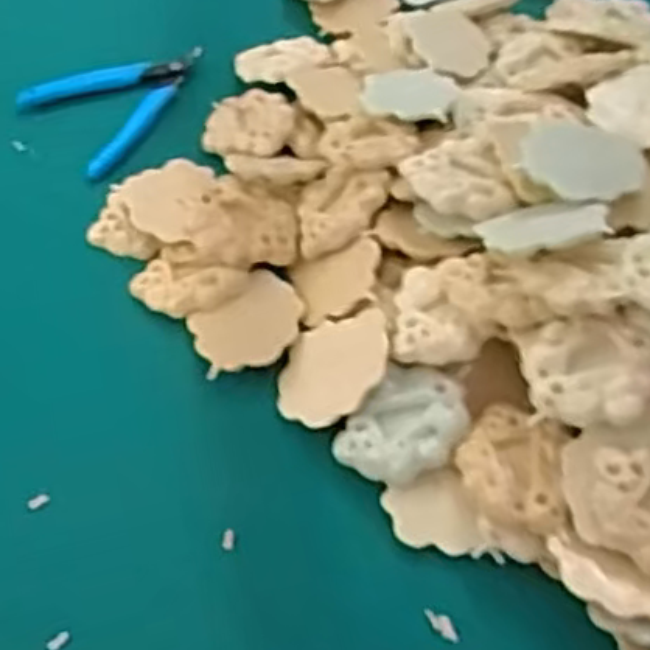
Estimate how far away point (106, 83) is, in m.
0.667
